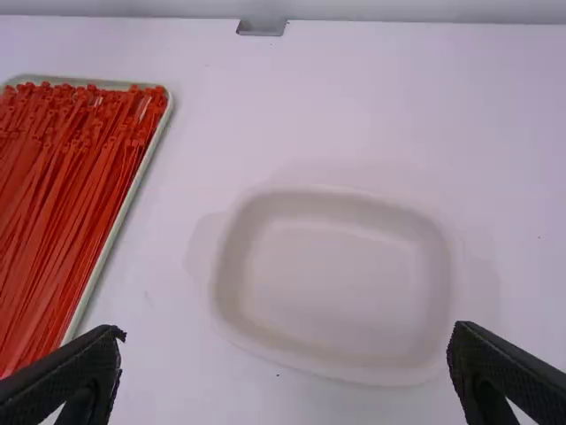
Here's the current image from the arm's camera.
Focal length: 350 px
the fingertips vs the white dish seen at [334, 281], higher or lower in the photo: lower
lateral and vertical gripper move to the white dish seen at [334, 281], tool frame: 4.2cm to the right / 10.9cm down
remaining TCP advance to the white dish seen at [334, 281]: 17.6cm
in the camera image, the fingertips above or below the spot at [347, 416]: above
